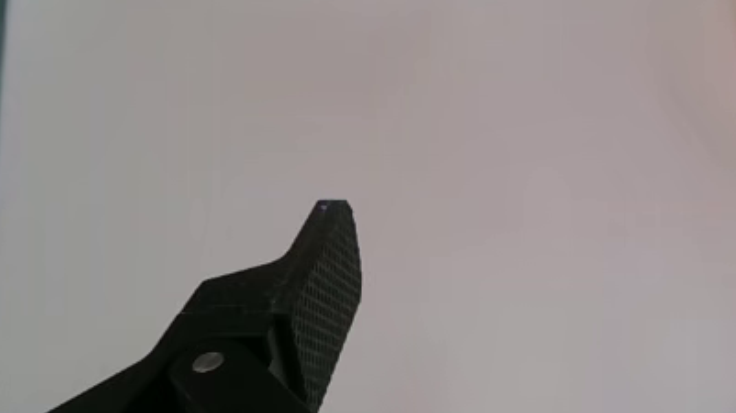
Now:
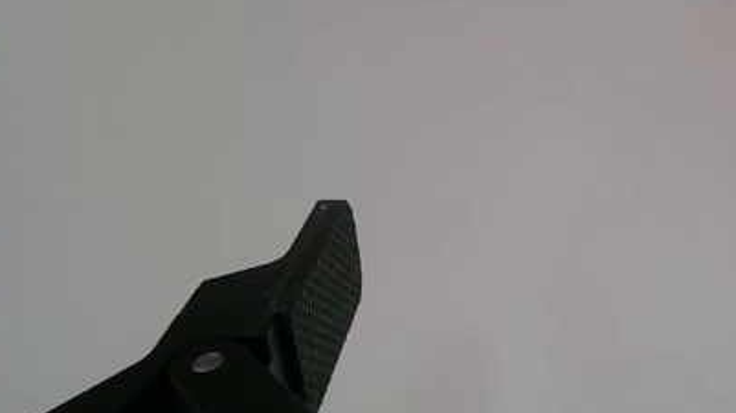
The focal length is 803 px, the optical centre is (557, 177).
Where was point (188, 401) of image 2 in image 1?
on the gripper
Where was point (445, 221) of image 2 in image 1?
[412, 265]
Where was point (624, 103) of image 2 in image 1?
[585, 162]
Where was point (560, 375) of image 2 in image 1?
[512, 412]
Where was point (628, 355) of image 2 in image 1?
[577, 396]
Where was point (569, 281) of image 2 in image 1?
[525, 325]
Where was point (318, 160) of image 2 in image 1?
[298, 205]
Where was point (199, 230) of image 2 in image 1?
[184, 265]
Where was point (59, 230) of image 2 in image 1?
[57, 261]
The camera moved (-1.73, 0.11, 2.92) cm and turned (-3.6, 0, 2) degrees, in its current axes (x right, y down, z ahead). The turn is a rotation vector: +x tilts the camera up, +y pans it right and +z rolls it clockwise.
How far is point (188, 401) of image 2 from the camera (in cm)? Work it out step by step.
Same point in image 1: it moves with the camera, so can't triangulate
Depth by eye: about 9.2 cm
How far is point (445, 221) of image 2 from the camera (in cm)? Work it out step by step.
Same point in image 1: (412, 265)
Lens distortion: small
Without the rotation = (412, 265) rotated by (3.6, 0, -2) degrees = (415, 219)
Disparity in x = 415 - 445 = -30 px
Pixels from centre = 415 - 557 = -142 px
Depth = (focal length * move right - pixels from centre * move ahead) / disparity = (803 * (-1.73) - (-142) * 2.92) / (-30) = (-1389.19 - (-414.64)) / (-30) = -974.55 / (-30) = 32.5 cm
